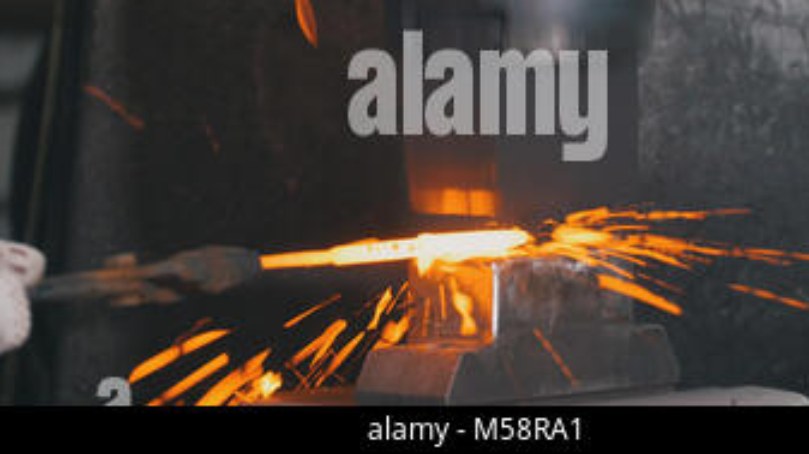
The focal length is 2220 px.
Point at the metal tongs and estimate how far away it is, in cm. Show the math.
Location: (154, 277)
Endpoints: (32, 294), (260, 265)
Size in pixels = sqrt((260 - 32)**2 + (294 - 265)**2) = 230 px
Physical size ~ 22.0 cm
Distance from the camera = focal length * physical size / size in pixels = 2220 * 22.0 / 230 = 212.3 cm
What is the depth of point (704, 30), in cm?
248.2
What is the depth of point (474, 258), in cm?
209.4
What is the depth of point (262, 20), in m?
2.465
